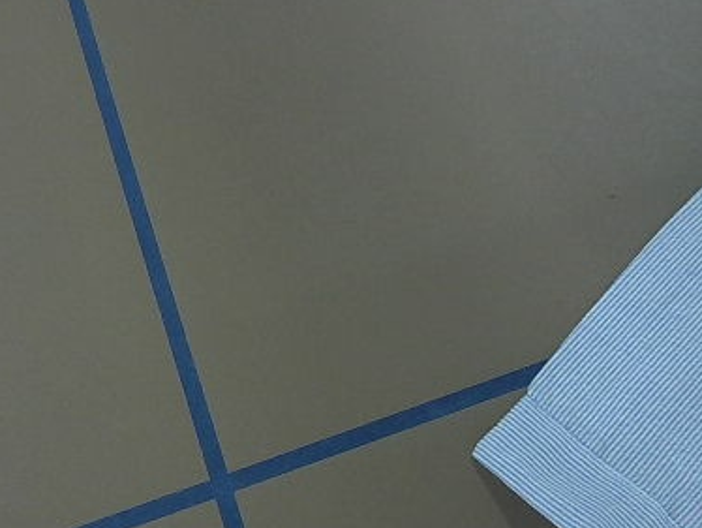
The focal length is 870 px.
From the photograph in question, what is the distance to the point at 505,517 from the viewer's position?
0.44 meters

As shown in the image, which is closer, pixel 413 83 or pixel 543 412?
pixel 543 412

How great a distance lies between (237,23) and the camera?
55.8 centimetres

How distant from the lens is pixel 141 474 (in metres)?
0.46

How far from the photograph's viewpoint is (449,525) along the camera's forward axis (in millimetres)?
443

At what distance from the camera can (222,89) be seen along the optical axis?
54.1 cm

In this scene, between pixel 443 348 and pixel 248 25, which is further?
pixel 248 25

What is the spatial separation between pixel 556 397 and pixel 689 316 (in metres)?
0.09

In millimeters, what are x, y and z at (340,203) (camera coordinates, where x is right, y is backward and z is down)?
(-6, -510, -35)

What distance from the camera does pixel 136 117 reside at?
1.760ft

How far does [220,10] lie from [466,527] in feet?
1.15

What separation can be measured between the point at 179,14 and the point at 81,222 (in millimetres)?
153

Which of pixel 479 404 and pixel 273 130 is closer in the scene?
pixel 479 404

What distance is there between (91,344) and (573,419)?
266 millimetres

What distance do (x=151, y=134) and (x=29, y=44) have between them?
4.30 inches

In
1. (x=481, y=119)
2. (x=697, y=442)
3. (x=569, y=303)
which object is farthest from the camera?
(x=481, y=119)

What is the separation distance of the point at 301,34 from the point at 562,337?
0.25 m

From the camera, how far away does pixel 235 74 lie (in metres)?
0.55

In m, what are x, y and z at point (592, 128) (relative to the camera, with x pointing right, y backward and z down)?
(0.141, -0.521, -0.079)

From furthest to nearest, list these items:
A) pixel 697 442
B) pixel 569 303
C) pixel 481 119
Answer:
pixel 481 119
pixel 569 303
pixel 697 442

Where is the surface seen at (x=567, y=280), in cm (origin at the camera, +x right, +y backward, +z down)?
(11.9, -48.8, 1.0)

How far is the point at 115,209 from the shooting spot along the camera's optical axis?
514 mm

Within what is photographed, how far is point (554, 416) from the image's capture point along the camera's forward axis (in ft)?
1.50
